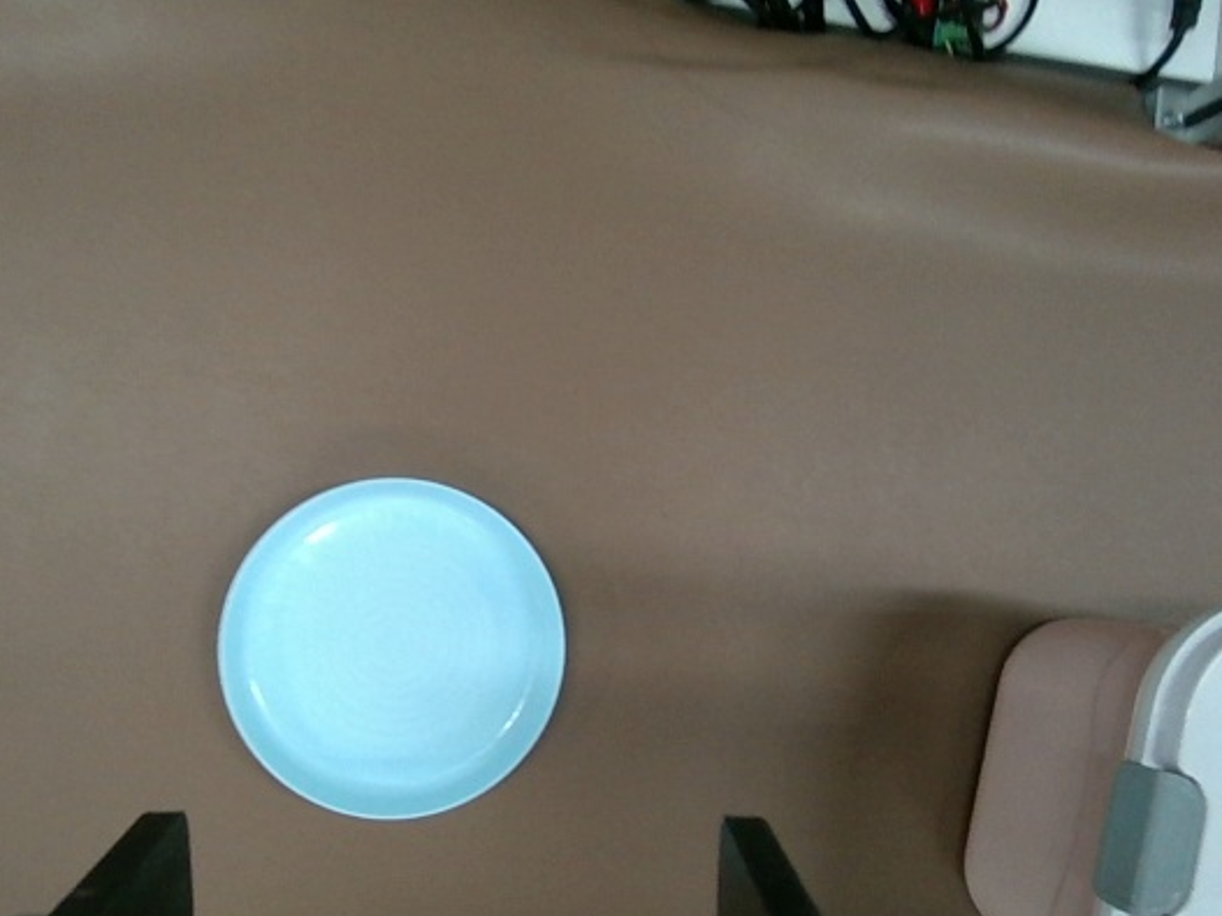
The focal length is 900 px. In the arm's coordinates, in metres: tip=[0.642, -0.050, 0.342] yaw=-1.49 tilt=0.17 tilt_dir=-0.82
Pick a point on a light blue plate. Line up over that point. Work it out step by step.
Light blue plate: at (393, 622)
Going straight down, the gripper lands at: (412, 651)
Gap right in the image ≈ -0.011 m
Gap up in the image ≈ 0.016 m
Image right, in the arm's axes = (cos(yaw), sin(yaw)) = (cos(-1.49), sin(-1.49)) = (0.081, -0.997)
Image up, in the arm's axes = (-sin(yaw), cos(yaw)) = (0.997, 0.081)
Move = gap right · image right + gap up · image up = -0.011 · (0.081, -0.997) + 0.016 · (0.997, 0.081) = (0.015, 0.012) m
Target = tip + move = (0.642, -0.050) + (0.015, 0.012) = (0.657, -0.038) m
Distance to move = √(0.015² + 0.012²) = 0.019 m
Already lined up (within 0.02 m)? 0.019 < 0.02, so yes
